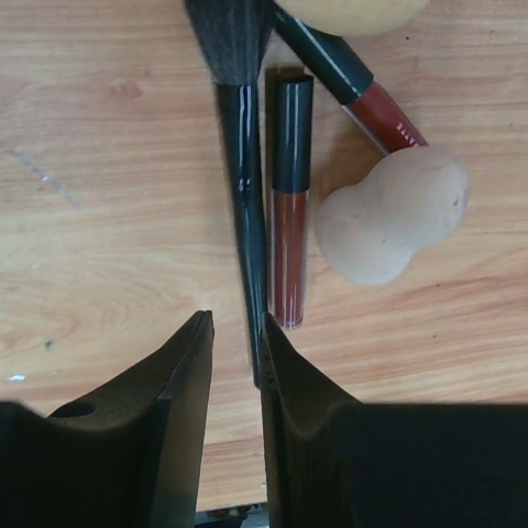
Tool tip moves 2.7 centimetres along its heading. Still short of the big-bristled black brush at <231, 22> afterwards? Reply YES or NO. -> YES
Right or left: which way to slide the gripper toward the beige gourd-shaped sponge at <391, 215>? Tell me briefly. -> Looks like right.
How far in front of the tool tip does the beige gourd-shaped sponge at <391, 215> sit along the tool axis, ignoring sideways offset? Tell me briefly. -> About 2.7 centimetres, forward only.
